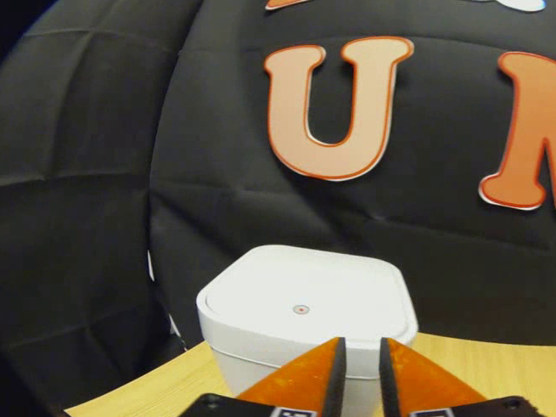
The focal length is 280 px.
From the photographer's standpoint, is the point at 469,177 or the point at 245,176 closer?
the point at 469,177

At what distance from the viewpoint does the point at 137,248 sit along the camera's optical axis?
70.9cm

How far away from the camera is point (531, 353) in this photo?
0.313 metres

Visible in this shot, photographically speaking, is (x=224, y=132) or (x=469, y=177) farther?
(x=224, y=132)

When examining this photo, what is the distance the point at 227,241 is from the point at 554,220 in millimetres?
714

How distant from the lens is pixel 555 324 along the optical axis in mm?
291

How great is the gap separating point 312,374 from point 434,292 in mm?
465

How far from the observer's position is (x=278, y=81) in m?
0.535

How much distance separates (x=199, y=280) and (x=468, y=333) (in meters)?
0.705

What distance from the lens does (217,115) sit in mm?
617

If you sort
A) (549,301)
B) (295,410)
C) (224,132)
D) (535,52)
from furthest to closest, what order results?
(224,132) → (549,301) → (535,52) → (295,410)

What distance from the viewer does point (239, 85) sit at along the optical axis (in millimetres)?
582

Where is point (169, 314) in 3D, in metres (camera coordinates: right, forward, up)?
(-0.398, 0.818, -0.391)

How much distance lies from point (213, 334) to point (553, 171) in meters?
0.554

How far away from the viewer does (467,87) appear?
33.5 centimetres

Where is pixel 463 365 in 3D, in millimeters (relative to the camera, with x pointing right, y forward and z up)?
(334, 359, -365)

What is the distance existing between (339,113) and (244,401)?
0.522 m

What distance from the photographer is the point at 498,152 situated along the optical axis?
327 mm

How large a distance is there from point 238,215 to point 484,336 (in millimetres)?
650

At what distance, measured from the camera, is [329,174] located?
0.520 m

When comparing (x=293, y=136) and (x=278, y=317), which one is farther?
(x=293, y=136)

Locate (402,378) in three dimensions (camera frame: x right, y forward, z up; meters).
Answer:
(0.044, 0.081, -0.079)

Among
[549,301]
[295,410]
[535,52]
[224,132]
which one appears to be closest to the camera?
[295,410]
